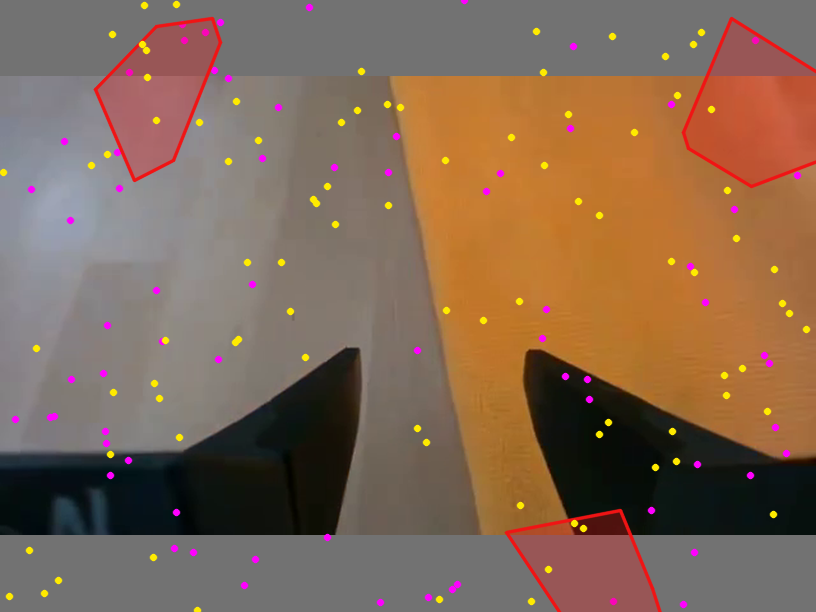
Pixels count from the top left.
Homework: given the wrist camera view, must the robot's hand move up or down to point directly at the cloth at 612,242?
up
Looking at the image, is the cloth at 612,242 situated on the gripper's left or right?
right
